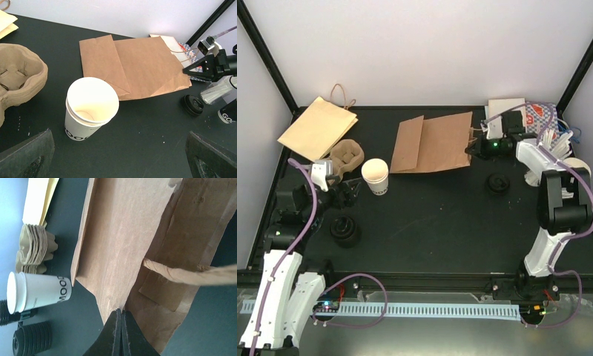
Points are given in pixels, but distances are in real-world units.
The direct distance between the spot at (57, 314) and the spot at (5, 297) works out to 427 mm.
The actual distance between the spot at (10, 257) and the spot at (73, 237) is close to 468 mm.
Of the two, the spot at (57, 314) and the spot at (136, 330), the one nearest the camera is the spot at (136, 330).
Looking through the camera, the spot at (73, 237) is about 387 mm away.
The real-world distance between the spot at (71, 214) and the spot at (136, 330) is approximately 399 mm.
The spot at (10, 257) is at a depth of 662 mm.
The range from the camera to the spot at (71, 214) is 398 mm.
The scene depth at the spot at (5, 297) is 677 mm.
